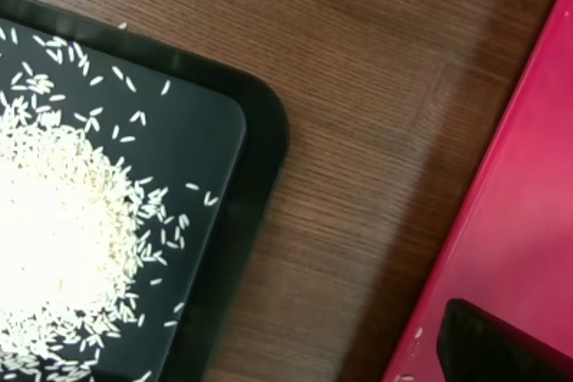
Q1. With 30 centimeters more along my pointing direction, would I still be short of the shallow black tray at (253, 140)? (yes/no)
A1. no

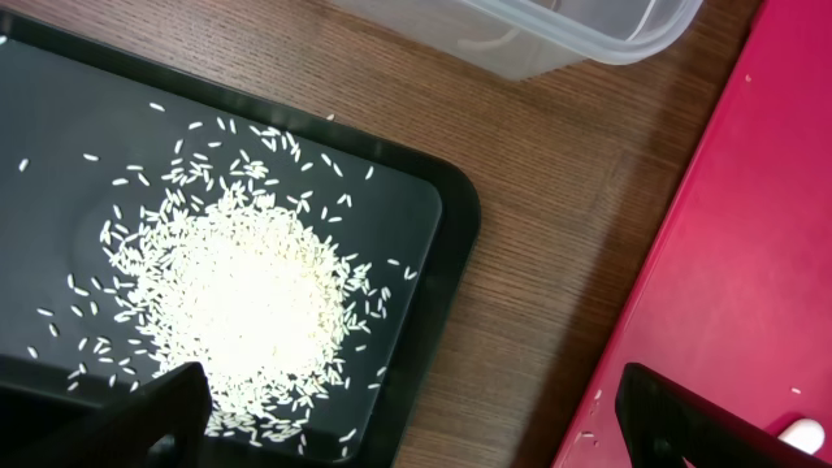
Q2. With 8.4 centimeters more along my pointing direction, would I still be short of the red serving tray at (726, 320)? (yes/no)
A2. yes

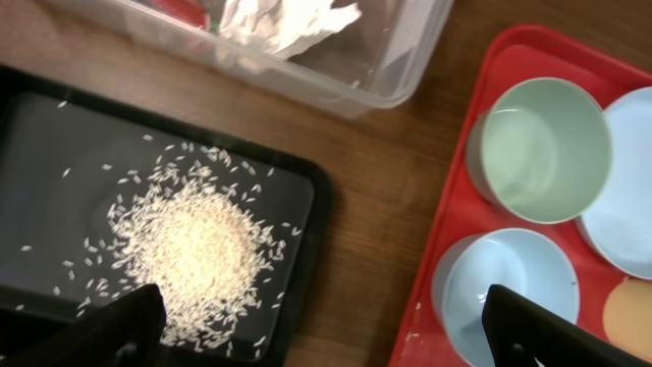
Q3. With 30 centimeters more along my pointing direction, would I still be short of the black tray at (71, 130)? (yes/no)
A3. no

